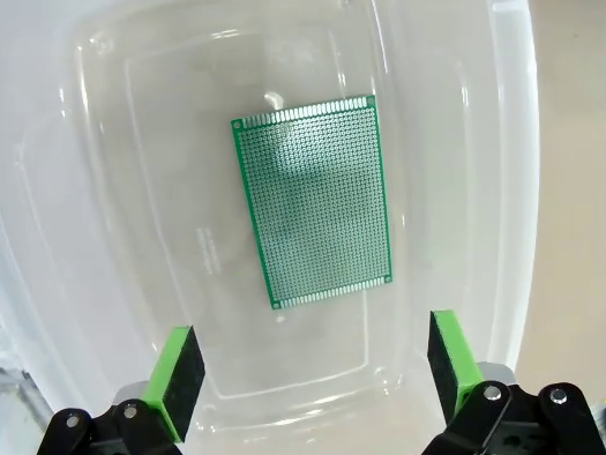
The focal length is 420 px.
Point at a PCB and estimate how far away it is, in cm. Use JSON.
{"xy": [315, 203], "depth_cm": 24.2}
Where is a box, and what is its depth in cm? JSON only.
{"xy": [511, 101], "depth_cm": 14.0}
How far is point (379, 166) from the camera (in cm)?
24.1
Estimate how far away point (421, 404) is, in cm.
32.0
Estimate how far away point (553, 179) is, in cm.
27.1
